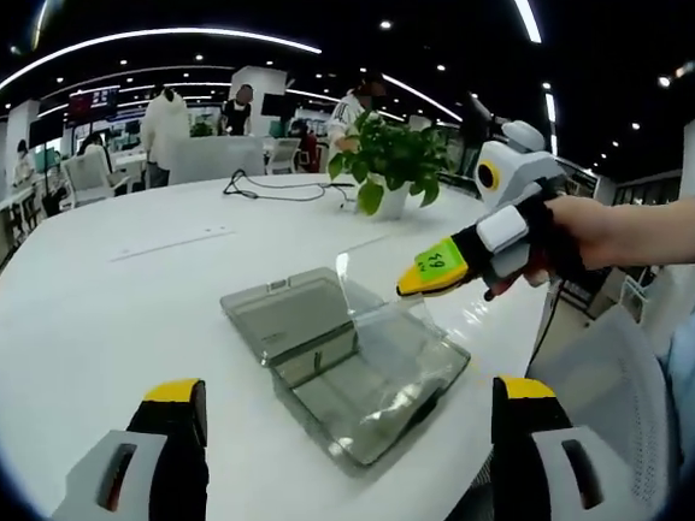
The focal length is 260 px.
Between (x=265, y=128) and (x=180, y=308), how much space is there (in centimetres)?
404.8

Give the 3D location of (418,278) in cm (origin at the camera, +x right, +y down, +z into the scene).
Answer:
(4.7, 1.2, 16.4)

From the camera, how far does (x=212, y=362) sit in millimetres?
219

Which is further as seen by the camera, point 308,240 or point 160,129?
point 160,129

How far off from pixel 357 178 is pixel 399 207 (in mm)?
161

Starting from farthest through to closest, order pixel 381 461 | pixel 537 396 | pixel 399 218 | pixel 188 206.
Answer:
pixel 399 218
pixel 188 206
pixel 381 461
pixel 537 396

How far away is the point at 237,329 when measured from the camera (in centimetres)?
23.3

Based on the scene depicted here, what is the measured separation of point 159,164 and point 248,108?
7.499ft

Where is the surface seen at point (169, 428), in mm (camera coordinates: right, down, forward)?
(-54, 50, 49)

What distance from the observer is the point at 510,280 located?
0.17m

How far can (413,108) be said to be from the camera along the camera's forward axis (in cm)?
478.3

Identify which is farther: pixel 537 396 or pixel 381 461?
pixel 381 461

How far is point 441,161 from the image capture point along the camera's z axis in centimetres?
63.7

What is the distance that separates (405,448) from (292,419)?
0.10 metres

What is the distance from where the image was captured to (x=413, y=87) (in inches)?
170.07

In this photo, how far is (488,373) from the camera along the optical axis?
0.26 metres

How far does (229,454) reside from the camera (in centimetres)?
14.1

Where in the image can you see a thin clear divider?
(361, 299)
